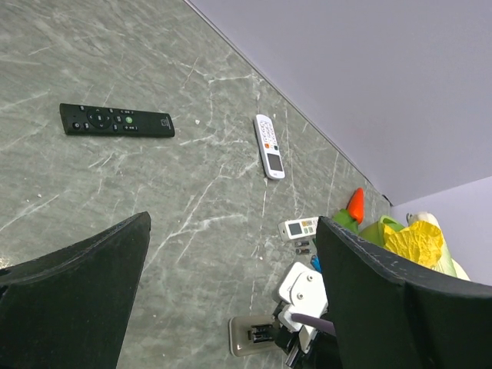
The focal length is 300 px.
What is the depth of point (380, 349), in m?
0.08
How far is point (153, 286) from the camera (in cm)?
36.3
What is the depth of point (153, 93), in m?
0.47
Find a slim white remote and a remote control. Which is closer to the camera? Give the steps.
Slim white remote: pixel (267, 141), depth: about 61.3 cm
Remote control: pixel (81, 119), depth: about 36.0 cm
Depths: 36.0 < 61.3
Closer to the camera: remote control
